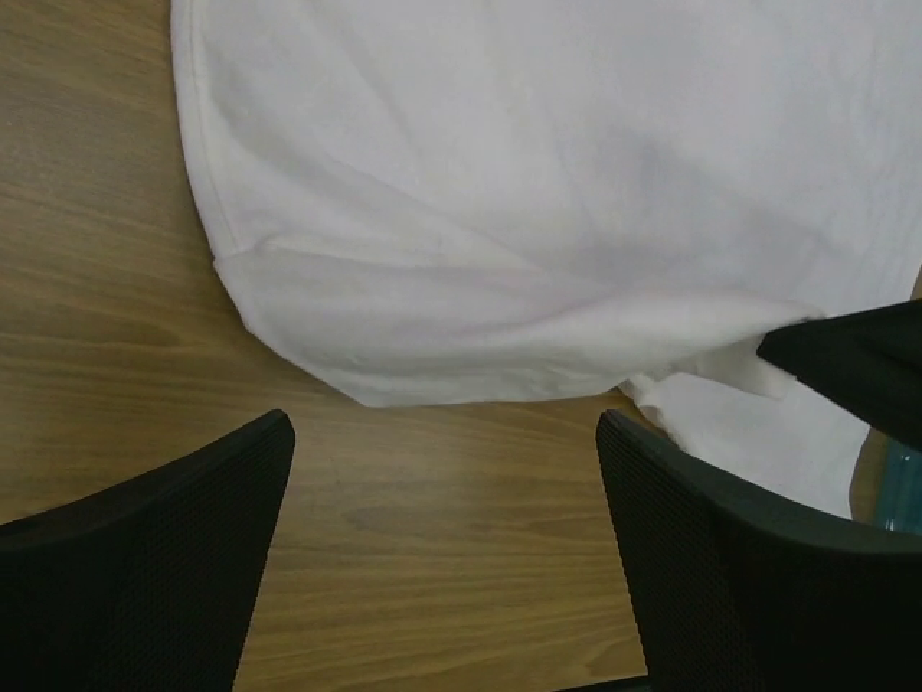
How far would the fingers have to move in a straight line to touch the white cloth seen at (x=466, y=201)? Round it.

16 cm

